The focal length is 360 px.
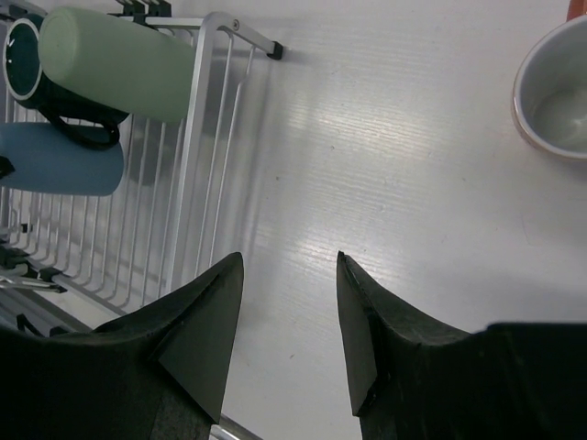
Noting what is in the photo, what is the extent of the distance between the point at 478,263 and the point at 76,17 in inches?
13.51

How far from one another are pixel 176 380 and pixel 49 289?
1.519ft

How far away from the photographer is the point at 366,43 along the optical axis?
1.003ft

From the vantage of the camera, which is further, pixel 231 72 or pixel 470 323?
pixel 231 72

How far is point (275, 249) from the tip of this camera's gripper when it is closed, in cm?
21.6

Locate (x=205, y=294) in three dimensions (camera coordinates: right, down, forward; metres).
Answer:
(-0.026, 0.021, 0.098)

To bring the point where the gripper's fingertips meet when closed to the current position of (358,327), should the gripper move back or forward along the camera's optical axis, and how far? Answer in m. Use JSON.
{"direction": "back", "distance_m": 0.059}

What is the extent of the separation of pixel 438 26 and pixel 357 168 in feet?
0.417

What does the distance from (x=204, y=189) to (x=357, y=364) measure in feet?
1.105

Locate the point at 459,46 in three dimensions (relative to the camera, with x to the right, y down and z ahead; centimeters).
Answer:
(12.2, -13.1, 27.3)

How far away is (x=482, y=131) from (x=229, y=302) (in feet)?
0.780

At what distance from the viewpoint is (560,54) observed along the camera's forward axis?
19.0 cm

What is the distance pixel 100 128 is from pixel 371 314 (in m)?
0.382

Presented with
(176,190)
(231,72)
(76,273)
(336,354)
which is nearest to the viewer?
(336,354)

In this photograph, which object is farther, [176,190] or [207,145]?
[176,190]

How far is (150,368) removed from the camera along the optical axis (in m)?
0.062

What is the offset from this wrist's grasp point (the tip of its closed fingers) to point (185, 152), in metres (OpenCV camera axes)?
(-0.084, -0.070, 0.132)

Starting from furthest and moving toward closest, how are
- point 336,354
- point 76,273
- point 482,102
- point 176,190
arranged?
point 76,273 → point 176,190 → point 336,354 → point 482,102

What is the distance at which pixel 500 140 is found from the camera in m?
0.265

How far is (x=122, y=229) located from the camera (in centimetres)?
46.8

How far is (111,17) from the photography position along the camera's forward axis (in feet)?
0.885

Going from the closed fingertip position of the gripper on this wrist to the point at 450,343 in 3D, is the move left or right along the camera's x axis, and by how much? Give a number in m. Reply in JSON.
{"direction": "right", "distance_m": 0.023}

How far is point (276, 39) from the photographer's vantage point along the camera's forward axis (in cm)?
34.5

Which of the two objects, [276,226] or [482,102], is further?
[276,226]

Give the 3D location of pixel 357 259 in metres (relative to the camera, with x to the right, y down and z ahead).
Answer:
(0.051, 0.038, 0.324)

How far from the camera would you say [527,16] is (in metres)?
0.252

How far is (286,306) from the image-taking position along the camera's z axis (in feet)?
1.190
